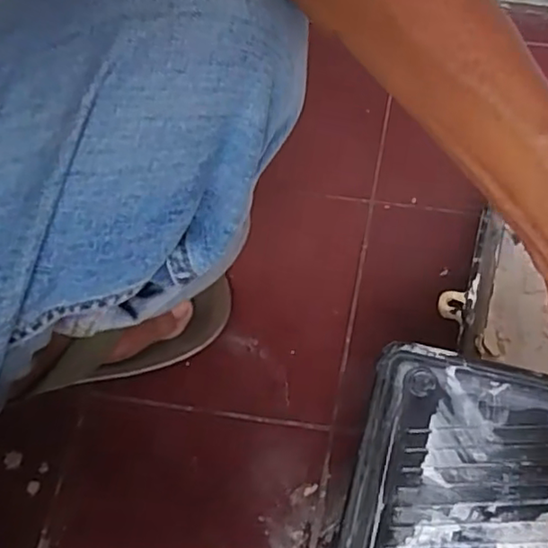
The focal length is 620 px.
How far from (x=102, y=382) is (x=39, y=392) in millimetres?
44

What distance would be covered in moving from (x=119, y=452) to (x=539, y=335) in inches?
13.61

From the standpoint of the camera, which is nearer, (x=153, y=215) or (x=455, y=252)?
(x=153, y=215)

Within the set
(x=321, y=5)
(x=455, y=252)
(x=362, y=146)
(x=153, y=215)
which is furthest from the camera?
(x=362, y=146)

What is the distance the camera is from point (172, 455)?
530 mm

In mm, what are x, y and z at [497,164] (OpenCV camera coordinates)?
(73, -36, 191)

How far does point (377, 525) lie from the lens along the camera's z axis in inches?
16.26

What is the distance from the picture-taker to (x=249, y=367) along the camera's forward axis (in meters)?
0.538

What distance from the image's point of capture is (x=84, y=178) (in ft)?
0.797

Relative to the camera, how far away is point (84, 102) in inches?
8.79

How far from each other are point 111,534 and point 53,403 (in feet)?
0.372

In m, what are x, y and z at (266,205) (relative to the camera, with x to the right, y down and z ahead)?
(-0.003, -0.065, 0.581)

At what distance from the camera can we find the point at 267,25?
0.223 m

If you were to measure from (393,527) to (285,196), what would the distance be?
299 millimetres

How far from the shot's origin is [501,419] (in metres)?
0.397

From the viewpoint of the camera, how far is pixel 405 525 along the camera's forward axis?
1.338ft

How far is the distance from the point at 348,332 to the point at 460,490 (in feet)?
0.557

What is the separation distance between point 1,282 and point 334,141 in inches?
14.99

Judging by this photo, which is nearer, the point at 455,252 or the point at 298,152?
the point at 455,252

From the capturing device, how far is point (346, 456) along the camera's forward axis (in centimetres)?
50.1

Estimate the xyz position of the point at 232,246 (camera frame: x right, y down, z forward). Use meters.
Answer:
(-0.023, -0.018, 0.403)

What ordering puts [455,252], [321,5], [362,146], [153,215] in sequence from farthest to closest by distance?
[362,146] → [455,252] → [153,215] → [321,5]
